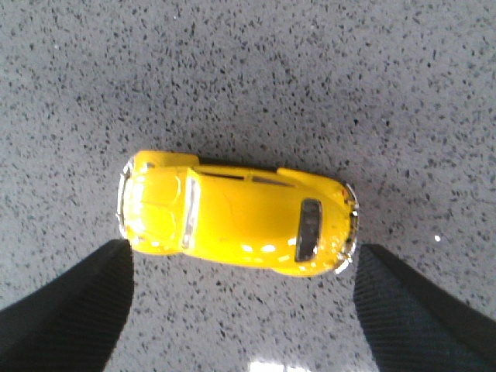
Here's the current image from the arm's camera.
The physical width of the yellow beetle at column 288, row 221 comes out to 4 cm.
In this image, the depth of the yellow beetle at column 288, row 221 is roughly 16 cm.
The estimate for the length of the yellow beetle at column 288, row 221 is 11 cm.
